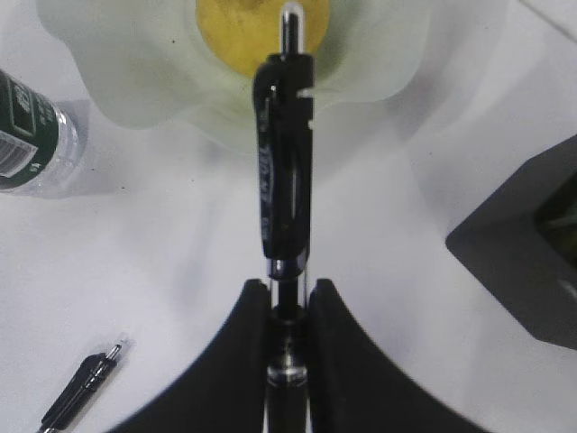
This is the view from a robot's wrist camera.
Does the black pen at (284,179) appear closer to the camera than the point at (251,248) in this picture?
Yes
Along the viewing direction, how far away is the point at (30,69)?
The point at (30,69) sits about 286 mm away.
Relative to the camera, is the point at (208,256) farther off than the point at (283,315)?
Yes
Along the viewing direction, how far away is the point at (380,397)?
The depth is 68 mm.
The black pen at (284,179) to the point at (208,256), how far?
About 177 mm.
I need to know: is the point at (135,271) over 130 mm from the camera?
Yes
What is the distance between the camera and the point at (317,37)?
Approximately 241 mm.
